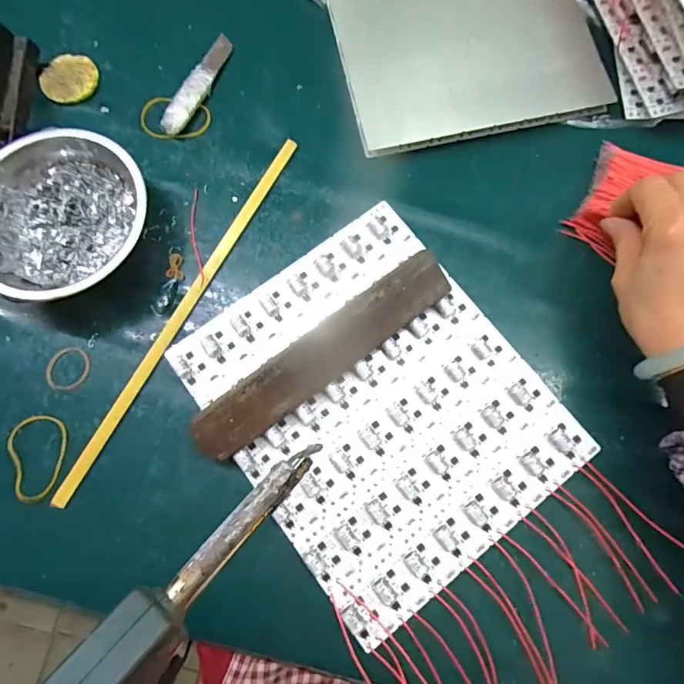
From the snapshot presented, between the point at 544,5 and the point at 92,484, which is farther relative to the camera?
the point at 544,5

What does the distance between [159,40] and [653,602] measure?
0.567 m

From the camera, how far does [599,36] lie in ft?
1.213

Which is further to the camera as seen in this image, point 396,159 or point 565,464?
point 396,159

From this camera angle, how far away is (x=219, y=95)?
1.212 feet

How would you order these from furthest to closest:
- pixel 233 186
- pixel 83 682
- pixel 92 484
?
pixel 233 186, pixel 92 484, pixel 83 682

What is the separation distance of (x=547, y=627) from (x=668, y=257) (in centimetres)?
23.5

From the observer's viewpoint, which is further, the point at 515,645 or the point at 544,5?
the point at 544,5

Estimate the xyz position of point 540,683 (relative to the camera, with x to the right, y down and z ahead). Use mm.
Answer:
(120, 207, 264)

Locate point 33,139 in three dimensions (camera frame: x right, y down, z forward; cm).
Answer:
(-22.3, -14.6, 31.6)

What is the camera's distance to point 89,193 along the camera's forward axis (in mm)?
341

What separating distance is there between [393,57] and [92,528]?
1.375ft

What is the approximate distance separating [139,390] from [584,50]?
44.9 cm

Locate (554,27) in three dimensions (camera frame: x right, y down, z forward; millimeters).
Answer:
(178, -263, 366)

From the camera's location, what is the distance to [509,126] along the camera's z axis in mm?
358

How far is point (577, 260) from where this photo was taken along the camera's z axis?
0.338m

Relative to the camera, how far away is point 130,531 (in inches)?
11.75

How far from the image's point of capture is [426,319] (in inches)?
12.71

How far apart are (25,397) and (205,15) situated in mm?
354

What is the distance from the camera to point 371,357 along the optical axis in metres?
0.316

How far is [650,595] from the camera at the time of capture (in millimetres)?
278

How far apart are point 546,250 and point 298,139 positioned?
0.721 ft

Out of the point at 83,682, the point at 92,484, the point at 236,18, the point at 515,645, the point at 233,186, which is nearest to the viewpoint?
the point at 83,682
